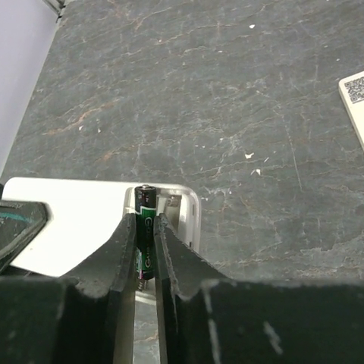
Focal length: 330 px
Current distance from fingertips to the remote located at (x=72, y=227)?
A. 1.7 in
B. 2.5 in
A
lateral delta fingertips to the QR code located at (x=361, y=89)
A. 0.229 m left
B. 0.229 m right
B
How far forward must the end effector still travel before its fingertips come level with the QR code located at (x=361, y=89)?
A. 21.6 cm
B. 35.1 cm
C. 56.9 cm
A
